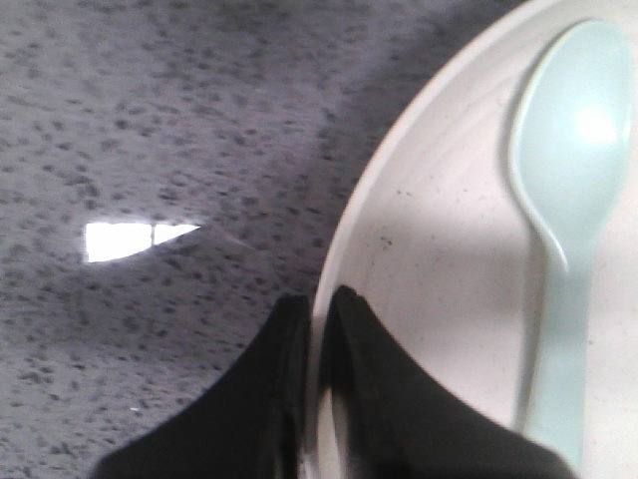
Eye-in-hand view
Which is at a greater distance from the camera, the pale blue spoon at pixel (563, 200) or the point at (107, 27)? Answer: pale blue spoon at pixel (563, 200)
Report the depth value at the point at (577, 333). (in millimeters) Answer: 148
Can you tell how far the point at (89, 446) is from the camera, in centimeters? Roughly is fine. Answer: 14
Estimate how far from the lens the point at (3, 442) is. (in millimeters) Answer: 133
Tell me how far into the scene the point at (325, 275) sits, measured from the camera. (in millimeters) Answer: 127
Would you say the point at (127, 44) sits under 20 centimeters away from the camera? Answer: yes
